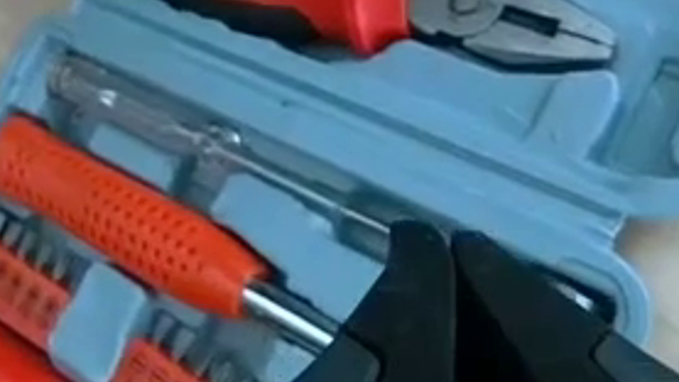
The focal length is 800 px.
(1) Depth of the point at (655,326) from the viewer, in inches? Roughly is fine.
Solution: 7in from the camera.
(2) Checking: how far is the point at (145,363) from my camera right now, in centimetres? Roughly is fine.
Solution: That's 21cm.
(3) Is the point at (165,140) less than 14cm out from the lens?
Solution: no
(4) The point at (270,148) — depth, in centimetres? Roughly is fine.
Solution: Its depth is about 22cm.
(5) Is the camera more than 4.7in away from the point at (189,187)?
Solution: yes
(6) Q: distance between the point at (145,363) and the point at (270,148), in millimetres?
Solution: Around 65mm.
